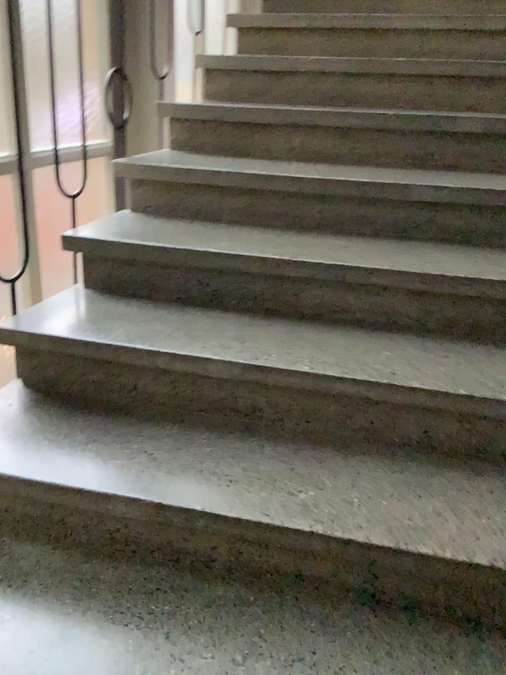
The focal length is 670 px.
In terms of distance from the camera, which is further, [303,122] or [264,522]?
[303,122]

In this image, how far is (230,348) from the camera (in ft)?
4.96

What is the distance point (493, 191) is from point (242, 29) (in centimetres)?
151

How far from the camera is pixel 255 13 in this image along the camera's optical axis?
9.38 feet

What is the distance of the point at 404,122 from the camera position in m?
2.16

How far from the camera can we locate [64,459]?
1353mm

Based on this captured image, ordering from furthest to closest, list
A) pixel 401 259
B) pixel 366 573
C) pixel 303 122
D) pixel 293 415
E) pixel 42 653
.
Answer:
pixel 303 122 > pixel 401 259 > pixel 293 415 > pixel 366 573 > pixel 42 653

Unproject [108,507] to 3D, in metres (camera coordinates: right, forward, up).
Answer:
(-0.27, 1.29, -0.32)

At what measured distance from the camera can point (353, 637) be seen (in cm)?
115

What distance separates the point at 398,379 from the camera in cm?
139

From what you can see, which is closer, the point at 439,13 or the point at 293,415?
the point at 293,415

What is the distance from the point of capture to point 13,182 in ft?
6.30

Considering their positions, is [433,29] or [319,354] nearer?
[319,354]

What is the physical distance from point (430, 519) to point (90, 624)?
61 centimetres

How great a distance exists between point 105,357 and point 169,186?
2.29 ft

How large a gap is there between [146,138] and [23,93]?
560 millimetres

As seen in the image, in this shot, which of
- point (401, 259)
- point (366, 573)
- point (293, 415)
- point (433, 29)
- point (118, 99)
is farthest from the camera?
point (433, 29)

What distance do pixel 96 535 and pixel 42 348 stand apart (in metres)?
0.48

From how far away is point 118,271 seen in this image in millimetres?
1802

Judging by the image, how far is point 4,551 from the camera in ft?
4.32

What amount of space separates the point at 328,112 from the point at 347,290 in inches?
34.9

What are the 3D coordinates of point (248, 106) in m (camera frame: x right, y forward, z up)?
(-0.01, 2.27, 0.79)

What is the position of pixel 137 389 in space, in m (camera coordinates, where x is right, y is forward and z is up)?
(-0.27, 1.56, -0.12)
